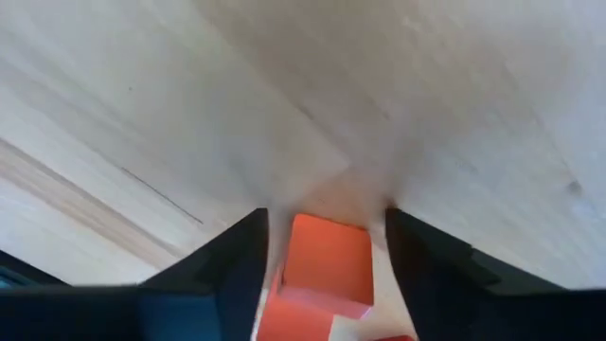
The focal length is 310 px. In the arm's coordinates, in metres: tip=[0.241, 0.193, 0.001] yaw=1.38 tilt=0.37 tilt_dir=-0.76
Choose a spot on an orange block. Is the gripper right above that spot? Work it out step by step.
Orange block: at (322, 260)
Going straight down, the gripper lands at: (331, 220)
Error right in the picture: about -0.001 m
Error up in the picture: about -0.001 m
Picture right, in the arm's axes = (cos(yaw), sin(yaw)) = (cos(1.38), sin(1.38)) = (0.190, 0.982)
Picture up, in the arm's axes = (-sin(yaw), cos(yaw)) = (-0.982, 0.190)
Move = error right * picture right + error up * picture up = -0.001 * (0.190, 0.982) + (-0.001) * (-0.982, 0.190) = (0.001, -0.001) m
New position = tip + move = (0.241, 0.193) + (0.001, -0.001) = (0.242, 0.192) m
Distance to move = sqrt(0.001^2 + (-0.001)^2) = 0.001 m
Lined up (within 0.02 m)? 0.001 < 0.02, so yes
